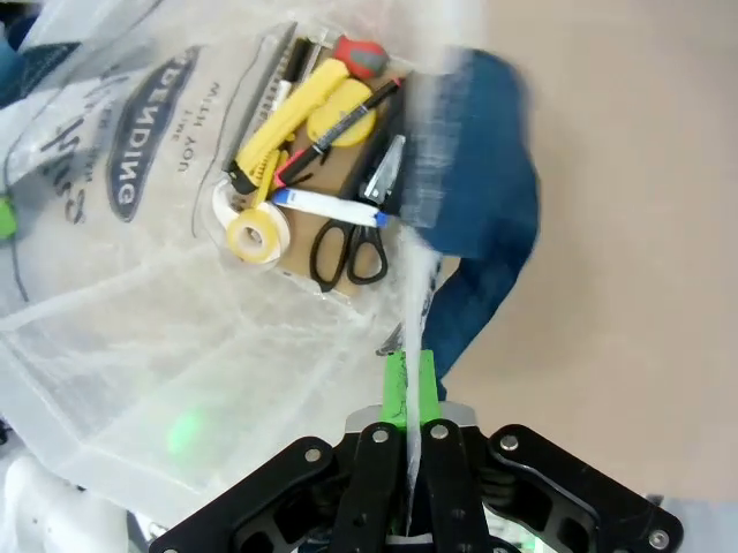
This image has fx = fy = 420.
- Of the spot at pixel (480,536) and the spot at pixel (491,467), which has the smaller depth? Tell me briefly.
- The spot at pixel (480,536), by the look of it.
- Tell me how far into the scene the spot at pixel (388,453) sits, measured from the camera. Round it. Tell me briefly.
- 9 cm.
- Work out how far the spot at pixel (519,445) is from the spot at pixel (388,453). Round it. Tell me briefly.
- Somewhere around 3 cm.
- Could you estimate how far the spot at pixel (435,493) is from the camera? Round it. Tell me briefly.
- About 8 cm.
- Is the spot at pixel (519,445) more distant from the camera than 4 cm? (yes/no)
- Yes.
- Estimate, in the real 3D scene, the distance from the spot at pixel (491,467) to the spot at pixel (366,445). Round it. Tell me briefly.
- ~3 cm
